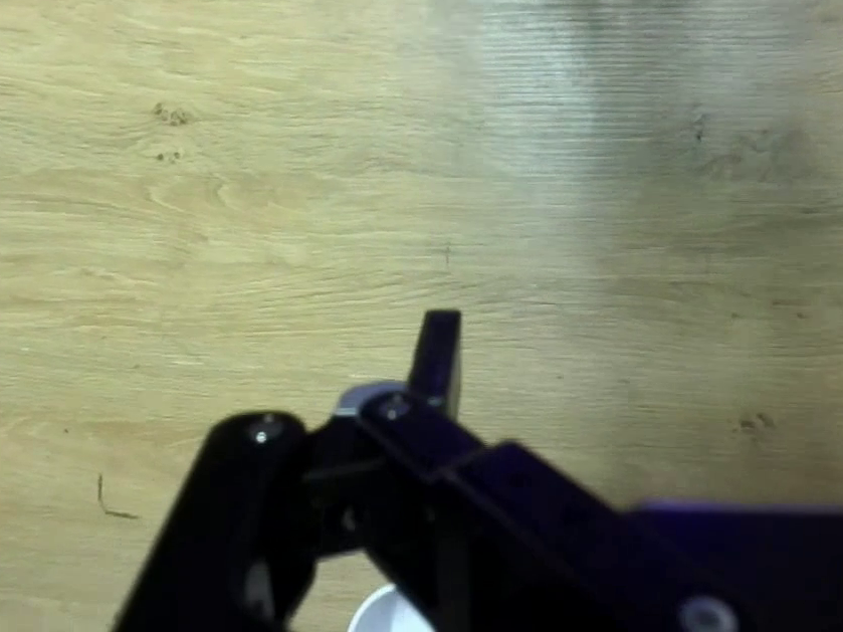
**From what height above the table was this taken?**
43.1 cm.

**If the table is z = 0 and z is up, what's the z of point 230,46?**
0.0 cm.

